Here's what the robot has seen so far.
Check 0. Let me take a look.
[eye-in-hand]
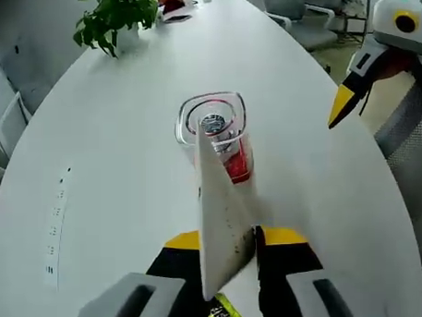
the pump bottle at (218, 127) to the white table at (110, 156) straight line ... 31.8 centimeters
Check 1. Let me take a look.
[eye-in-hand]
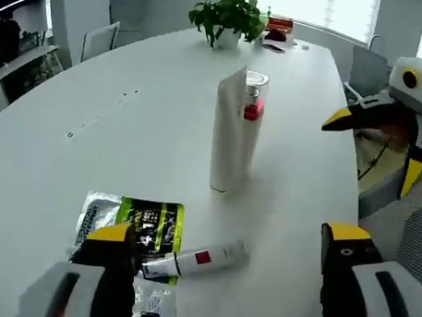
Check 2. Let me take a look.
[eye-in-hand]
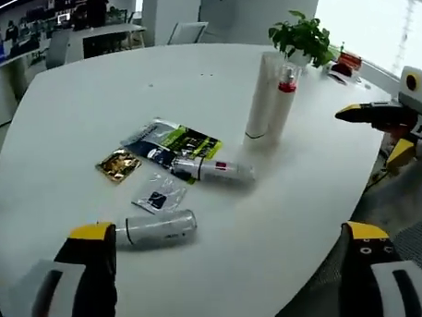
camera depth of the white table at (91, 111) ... 42.3 centimeters
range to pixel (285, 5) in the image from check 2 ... 194.1 centimeters
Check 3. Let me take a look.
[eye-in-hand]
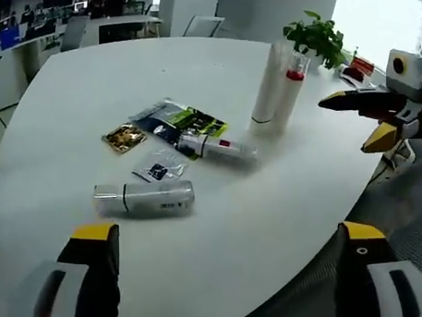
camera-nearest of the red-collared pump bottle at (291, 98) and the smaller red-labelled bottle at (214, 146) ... the smaller red-labelled bottle
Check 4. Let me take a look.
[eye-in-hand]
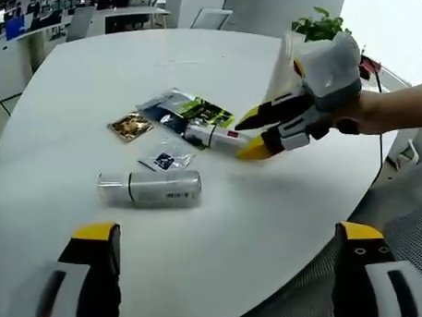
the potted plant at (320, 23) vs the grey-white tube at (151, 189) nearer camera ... the grey-white tube
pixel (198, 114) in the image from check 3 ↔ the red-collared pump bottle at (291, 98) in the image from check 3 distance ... 19.1 centimeters
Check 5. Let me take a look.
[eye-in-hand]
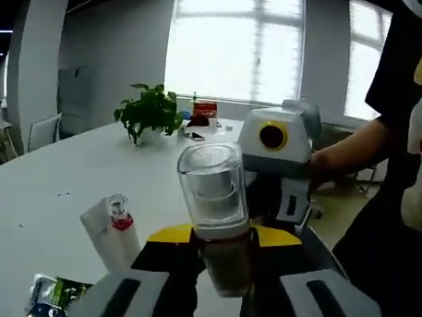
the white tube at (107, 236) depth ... 26.5 centimeters
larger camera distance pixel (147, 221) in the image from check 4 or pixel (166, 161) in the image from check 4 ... pixel (166, 161) in the image from check 4
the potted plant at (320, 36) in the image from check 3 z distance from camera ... 75.2 centimeters
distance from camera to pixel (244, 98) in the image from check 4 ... 44.2 centimeters
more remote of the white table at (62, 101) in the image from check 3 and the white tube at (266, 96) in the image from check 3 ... the white table
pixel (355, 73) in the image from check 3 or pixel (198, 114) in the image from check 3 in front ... pixel (198, 114) in the image from check 3
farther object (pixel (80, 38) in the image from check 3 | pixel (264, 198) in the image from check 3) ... pixel (80, 38) in the image from check 3
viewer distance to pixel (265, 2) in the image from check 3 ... 224.6 centimeters
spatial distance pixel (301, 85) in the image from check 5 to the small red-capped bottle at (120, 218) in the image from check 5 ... 242.7 centimeters
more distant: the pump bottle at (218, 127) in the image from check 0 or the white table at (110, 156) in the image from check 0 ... the white table
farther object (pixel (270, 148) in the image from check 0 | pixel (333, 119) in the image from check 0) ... pixel (270, 148) in the image from check 0
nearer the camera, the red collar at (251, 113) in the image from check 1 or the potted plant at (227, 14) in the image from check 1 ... the red collar
